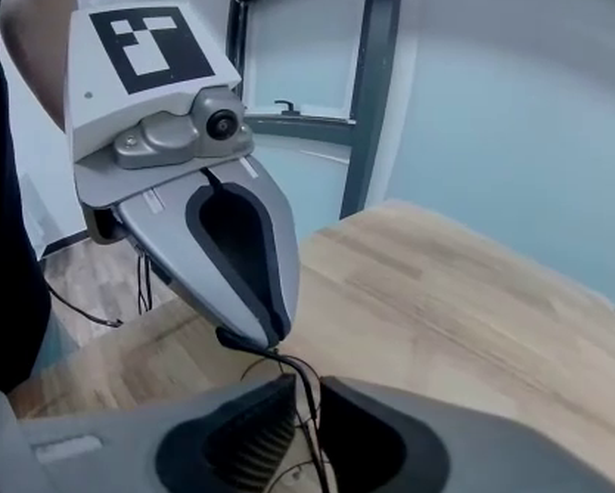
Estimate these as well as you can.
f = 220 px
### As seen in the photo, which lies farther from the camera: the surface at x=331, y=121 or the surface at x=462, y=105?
The surface at x=331, y=121

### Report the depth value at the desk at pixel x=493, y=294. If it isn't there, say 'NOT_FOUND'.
0.251 m

